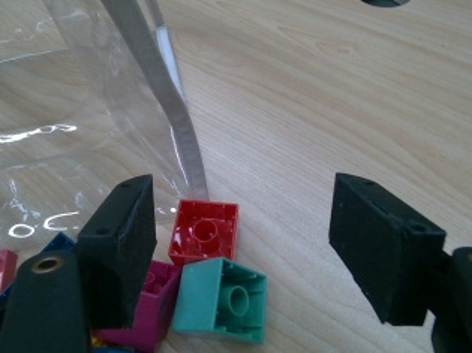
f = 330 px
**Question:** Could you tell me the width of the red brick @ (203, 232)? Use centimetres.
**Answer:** ~3.2 centimetres

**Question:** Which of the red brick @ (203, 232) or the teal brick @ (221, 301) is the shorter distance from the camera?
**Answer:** the teal brick

